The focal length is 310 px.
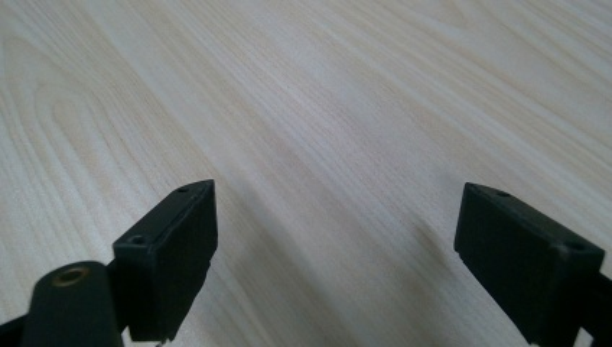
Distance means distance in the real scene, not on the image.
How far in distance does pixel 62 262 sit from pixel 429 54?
0.175m

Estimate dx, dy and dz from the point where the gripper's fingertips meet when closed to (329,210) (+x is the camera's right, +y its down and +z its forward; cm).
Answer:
(0.1, 0.8, 0.9)

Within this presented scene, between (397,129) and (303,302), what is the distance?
79 millimetres

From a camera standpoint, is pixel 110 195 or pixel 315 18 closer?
pixel 110 195

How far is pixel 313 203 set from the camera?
123 mm

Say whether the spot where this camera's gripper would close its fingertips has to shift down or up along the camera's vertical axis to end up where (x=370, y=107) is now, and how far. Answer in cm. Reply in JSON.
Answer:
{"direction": "up", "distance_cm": 3.5}

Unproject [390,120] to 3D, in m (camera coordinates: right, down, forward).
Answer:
(0.036, -0.022, 0.134)

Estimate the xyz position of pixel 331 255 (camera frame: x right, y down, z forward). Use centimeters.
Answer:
(1.0, 3.0, 11.6)

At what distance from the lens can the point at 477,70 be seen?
142 mm

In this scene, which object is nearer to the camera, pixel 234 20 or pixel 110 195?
pixel 110 195

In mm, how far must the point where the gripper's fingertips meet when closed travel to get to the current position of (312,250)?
24

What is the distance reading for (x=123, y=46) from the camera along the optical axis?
0.150 metres

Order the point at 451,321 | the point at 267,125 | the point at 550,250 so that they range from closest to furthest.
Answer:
1. the point at 550,250
2. the point at 451,321
3. the point at 267,125

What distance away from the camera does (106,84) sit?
0.143 m

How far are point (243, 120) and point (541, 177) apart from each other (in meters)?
0.124

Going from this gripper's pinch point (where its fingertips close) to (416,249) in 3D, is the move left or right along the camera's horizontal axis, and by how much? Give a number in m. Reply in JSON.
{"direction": "right", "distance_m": 0.032}

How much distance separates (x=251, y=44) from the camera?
0.489ft

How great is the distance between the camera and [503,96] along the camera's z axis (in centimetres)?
13.7

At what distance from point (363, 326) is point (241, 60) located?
0.123 metres

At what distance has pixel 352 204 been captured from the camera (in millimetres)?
122

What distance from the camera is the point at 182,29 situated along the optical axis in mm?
153

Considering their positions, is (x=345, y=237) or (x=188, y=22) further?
(x=188, y=22)

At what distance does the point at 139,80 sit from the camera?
0.143m

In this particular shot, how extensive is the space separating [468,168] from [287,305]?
8.8cm

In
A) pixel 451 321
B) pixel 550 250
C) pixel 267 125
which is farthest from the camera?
pixel 267 125

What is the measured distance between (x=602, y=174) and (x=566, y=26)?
7.5 cm

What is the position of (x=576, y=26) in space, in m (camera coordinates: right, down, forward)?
(0.129, -0.070, 0.149)
